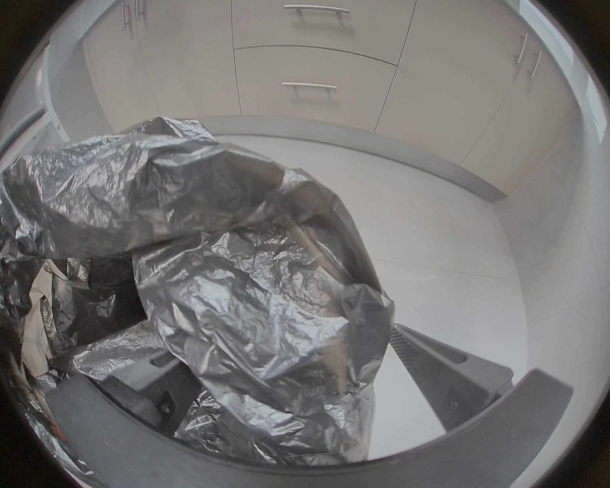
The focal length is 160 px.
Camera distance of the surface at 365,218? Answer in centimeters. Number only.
41.8
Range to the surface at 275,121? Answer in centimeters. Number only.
49.1
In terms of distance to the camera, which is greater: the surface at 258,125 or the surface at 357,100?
surface at 258,125
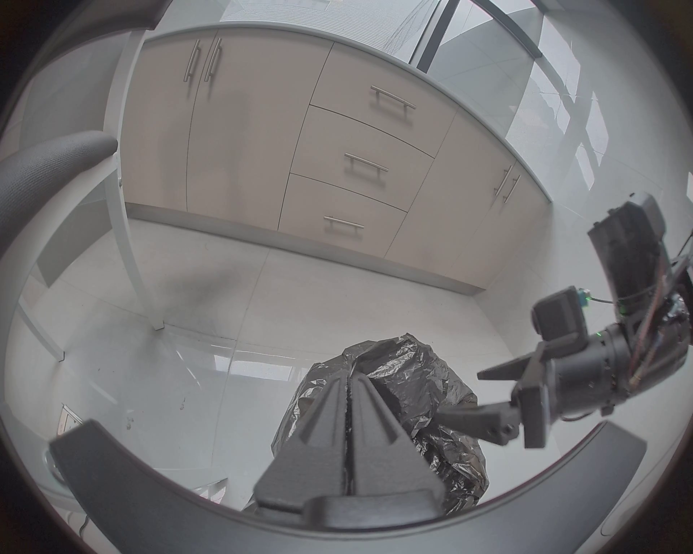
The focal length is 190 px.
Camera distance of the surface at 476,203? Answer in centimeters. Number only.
66.6
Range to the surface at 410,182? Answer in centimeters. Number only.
60.4
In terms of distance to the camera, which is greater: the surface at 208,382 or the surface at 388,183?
surface at 388,183
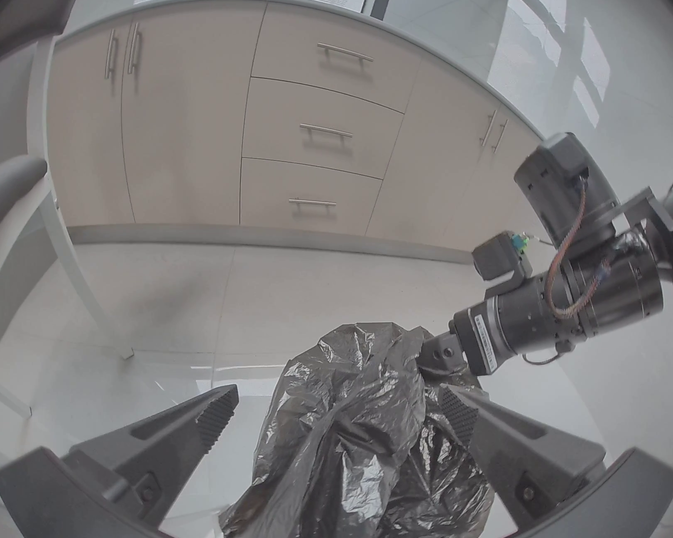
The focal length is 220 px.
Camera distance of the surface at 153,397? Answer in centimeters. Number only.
30.1
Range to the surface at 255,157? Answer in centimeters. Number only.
56.2
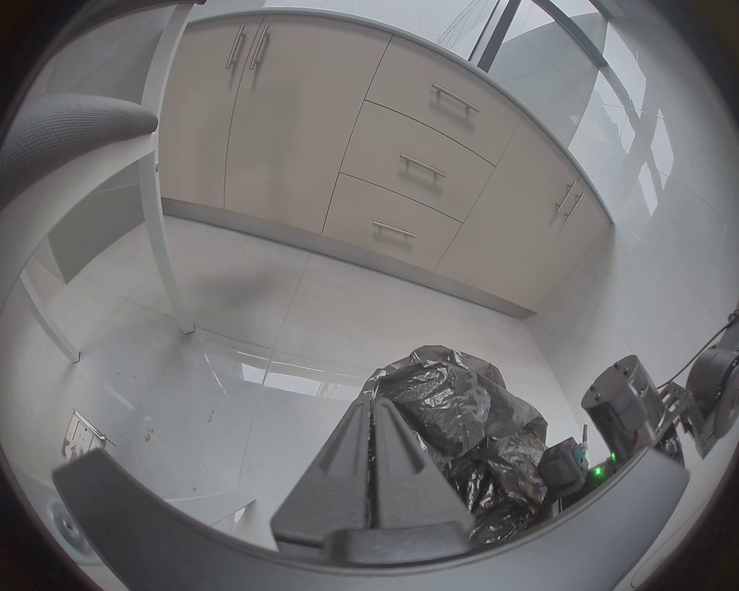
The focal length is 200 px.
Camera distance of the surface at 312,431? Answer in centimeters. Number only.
33.4
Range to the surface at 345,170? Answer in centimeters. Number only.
53.4
